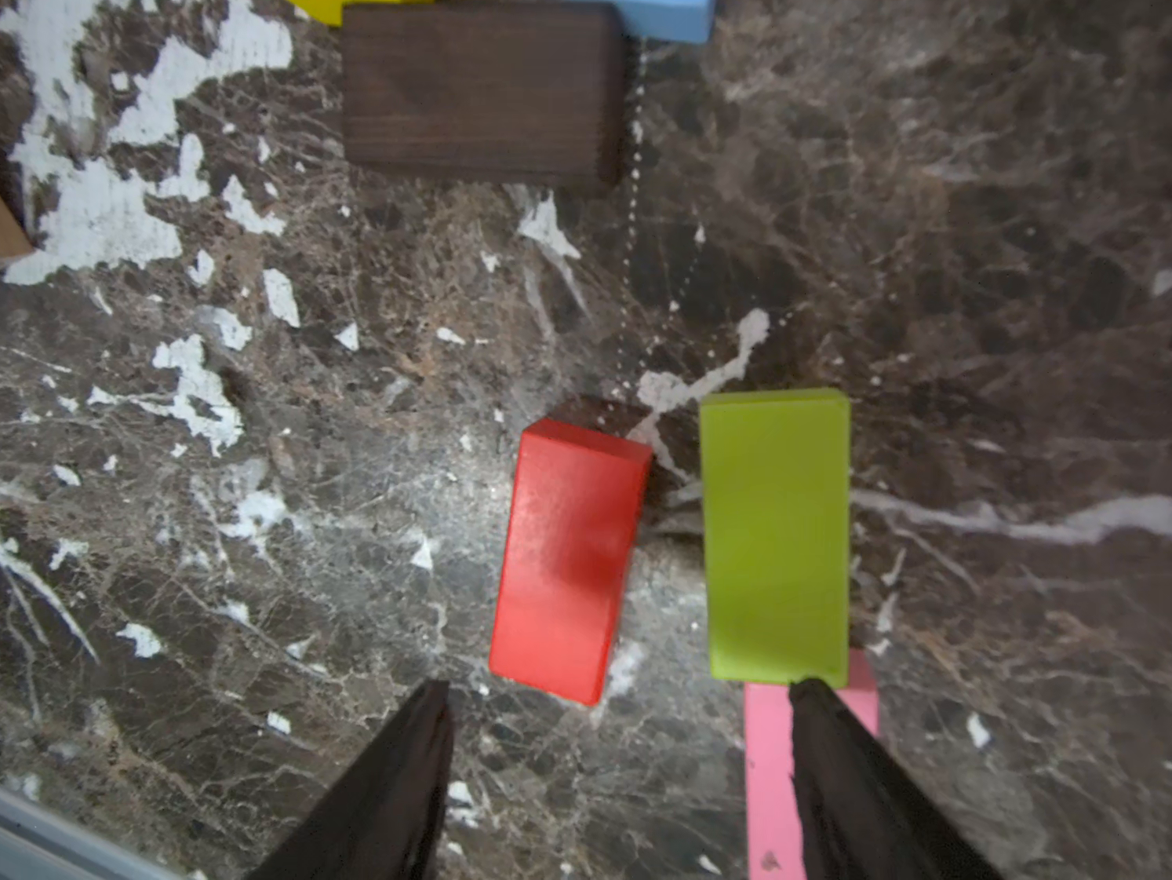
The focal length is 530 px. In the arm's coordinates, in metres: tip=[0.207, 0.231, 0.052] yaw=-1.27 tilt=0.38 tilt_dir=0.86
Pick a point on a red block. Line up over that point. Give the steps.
Red block: pixel (567, 559)
Spot straight below the gripper: (656, 596)
Offset right in the image ≈ -0.019 m
Offset up in the image ≈ 0.014 m
Image right, in the arm's axes = (cos(yaw), sin(yaw)) = (cos(-1.27), sin(-1.27)) = (0.296, -0.955)
Image up, in the arm's axes = (-sin(yaw), cos(yaw)) = (0.955, 0.296)
Move = offset right * image right + offset up * image up = -0.019 * (0.296, -0.955) + 0.014 * (0.955, 0.296) = (0.008, 0.022) m
New position = tip + move = (0.207, 0.231) + (0.008, 0.022) = (0.215, 0.253) m
Distance to move = sqrt(0.008^2 + 0.022^2) = 0.023 m
Lined up already (within 0.02 m)? 0.023 >= 0.02, so no
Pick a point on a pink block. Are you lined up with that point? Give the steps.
Pink block: pixel (768, 779)
Spot straight below the gripper: (656, 596)
Offset right in the image ≈ 0.029 m
Offset up in the image ≈ -0.035 m
Image right, in the arm's axes = (cos(yaw), sin(yaw)) = (cos(-1.27), sin(-1.27)) = (0.296, -0.955)
Image up, in the arm's axes = (-sin(yaw), cos(yaw)) = (0.955, 0.296)
Move = offset right * image right + offset up * image up = 0.029 * (0.296, -0.955) + (-0.035) * (0.955, 0.296) = (-0.025, -0.038) m
New position = tip + move = (0.207, 0.231) + (-0.025, -0.038) = (0.182, 0.193) m
Distance to move = sqrt((-0.025)^2 + (-0.038)^2) = 0.045 m
Lined up (within 0.02 m)? 0.045 >= 0.02, so no
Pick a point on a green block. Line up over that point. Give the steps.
Green block: pixel (776, 534)
Spot straight below the gripper: (656, 596)
Offset right in the image ≈ 0.027 m
Offset up in the image ≈ 0.024 m
Image right, in the arm's axes = (cos(yaw), sin(yaw)) = (cos(-1.27), sin(-1.27)) = (0.296, -0.955)
Image up, in the arm's axes = (-sin(yaw), cos(yaw)) = (0.955, 0.296)
Move = offset right * image right + offset up * image up = 0.027 * (0.296, -0.955) + 0.024 * (0.955, 0.296) = (0.031, -0.019) m
New position = tip + move = (0.207, 0.231) + (0.031, -0.019) = (0.238, 0.212) m
Distance to move = sqrt(0.031^2 + (-0.019)^2) = 0.036 m
Lined up already (within 0.02 m)? 0.036 >= 0.02, so no
